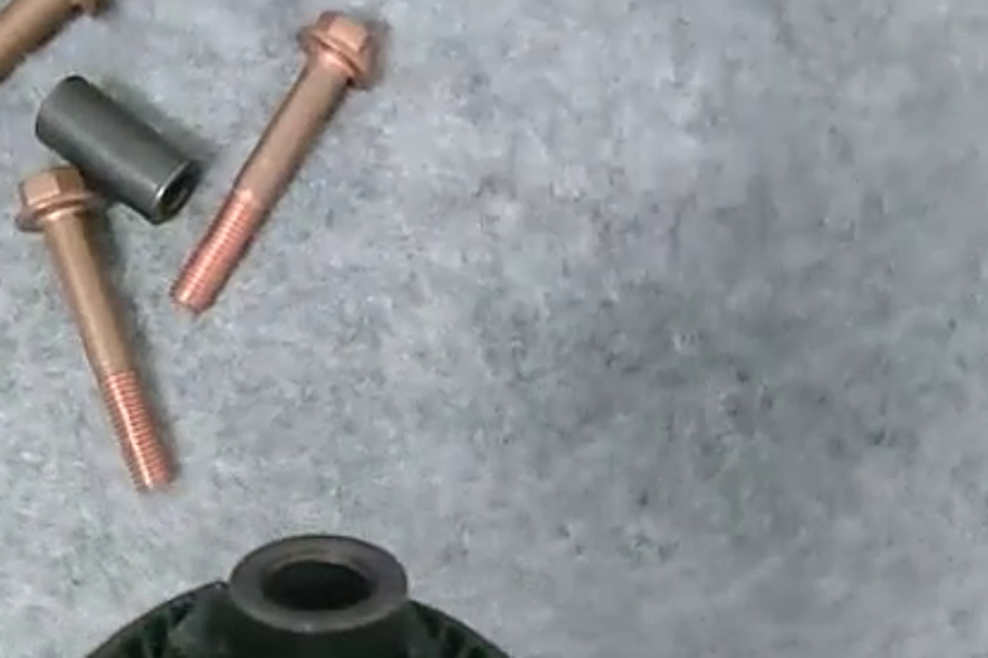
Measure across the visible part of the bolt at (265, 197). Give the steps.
Real span ≈ 7.2 cm
Edge pixels: (214, 299), (356, 17)
Span in pixels = √((356 - 214)² + (299 - 17)²) = 316 px
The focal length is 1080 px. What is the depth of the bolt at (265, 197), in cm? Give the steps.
Distance = focal length × real span / span in pixels = 1080 × 7.2 / 316 = 24.6 cm
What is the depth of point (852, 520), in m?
0.255
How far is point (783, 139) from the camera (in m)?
0.260
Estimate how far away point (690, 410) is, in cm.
25.6
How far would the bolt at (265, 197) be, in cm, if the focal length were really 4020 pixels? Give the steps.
Distance = focal length × real span / span in pixels = 4020 × 7.2 / 316 = 91.6 cm
